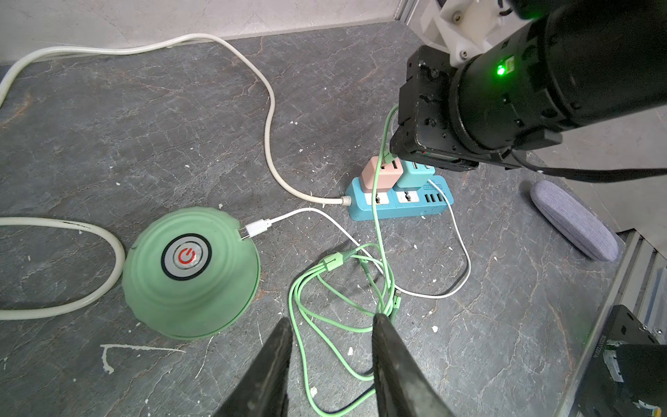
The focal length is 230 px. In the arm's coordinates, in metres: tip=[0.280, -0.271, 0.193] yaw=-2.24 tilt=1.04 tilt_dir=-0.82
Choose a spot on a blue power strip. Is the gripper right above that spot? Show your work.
Blue power strip: at (422, 202)
Where the gripper would land: (291, 344)
Gap right in the image ≈ 0.170 m
Gap up in the image ≈ 0.167 m
Image right, in the arm's axes = (cos(yaw), sin(yaw)) = (cos(-2.24), sin(-2.24)) = (-0.620, -0.784)
Image up, in the arm's axes = (-sin(yaw), cos(yaw)) = (0.784, -0.620)
Move = gap right × image right + gap up × image up = 0.170 × (-0.620, -0.784) + 0.167 × (0.784, -0.620) = (0.026, -0.237) m
Target = tip + move = (0.280, -0.271) + (0.026, -0.237) = (0.306, -0.508) m
Distance to move = √(0.026² + (-0.237)²) = 0.238 m
Lined up (within 0.02 m)? 0.238 ≥ 0.02, so no
